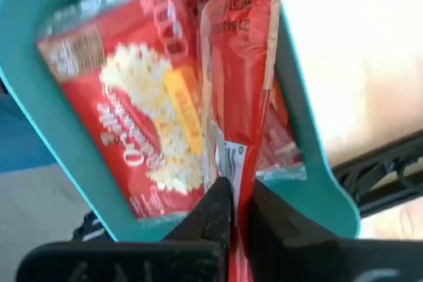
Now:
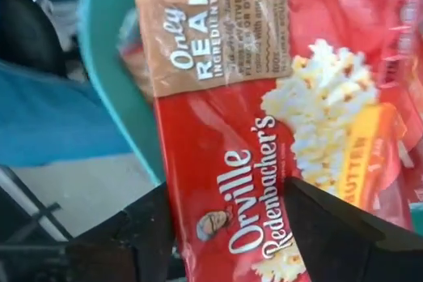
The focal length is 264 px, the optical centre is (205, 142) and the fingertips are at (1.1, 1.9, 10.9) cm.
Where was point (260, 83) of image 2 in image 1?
[95, 71]
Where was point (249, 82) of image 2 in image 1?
[91, 72]
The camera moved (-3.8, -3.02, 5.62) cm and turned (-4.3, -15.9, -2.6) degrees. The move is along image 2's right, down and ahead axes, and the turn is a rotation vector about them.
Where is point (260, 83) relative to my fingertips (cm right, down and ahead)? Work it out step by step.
In image 1: (95, 71)
Lens distortion: small
Corrected for the turn = (95, 71) rotated by (4.3, 15.9, 2.6) degrees = (176, 52)
Parallax in x = 176 - 260 = -84 px
Pixels from centre = 176 - 205 = -29 px
Depth = (focal length · move right - pixels from centre · move ahead) / parallax = (264 · (-3.8) - (-29) · 5.62) / (-84) = (-1003.2 - (-162.98)) / (-84) = -840.22 / (-84) = 10.0 cm
Right of the camera = (x - centre x) · depth / focal length = (260 - 205) · 10.0 / 264 = 2.1 cm
Down from the camera = (y - centre y) · depth / focal length = (83 - 142) · 10.0 / 264 = -2.2 cm
From the fingertips = (right, down, depth) - fingertips = (2.1, -2.2, 10.0) - (1.1, 1.9, 10.9) = (1.0, -4.1, -0.9) cm
Would closing now pinch that exact spot? no
